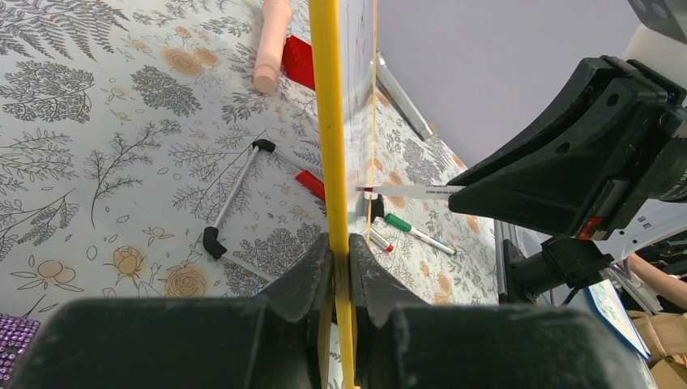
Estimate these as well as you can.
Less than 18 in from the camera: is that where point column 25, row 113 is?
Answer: yes
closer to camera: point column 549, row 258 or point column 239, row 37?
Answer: point column 239, row 37
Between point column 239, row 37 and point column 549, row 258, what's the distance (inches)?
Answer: 23 in
